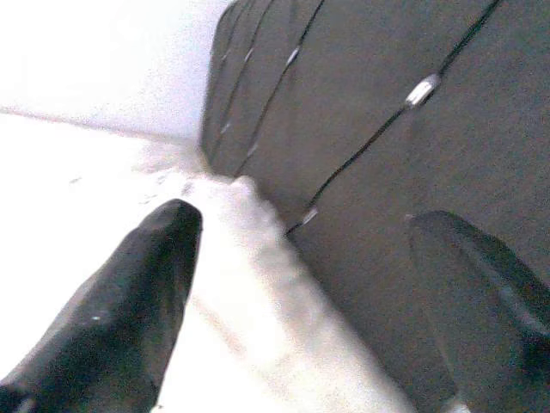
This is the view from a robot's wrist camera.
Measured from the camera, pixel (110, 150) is 39.9 inches away.
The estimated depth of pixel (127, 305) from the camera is 2.3 inches.
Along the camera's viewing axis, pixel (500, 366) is 2.6 inches out.
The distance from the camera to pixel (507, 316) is 2.5 inches.
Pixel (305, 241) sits 17.1 inches from the camera.
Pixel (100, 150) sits 39.1 inches from the camera.
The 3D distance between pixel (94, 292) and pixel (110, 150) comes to 41.9 inches.
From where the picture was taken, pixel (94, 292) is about 2.4 inches away.
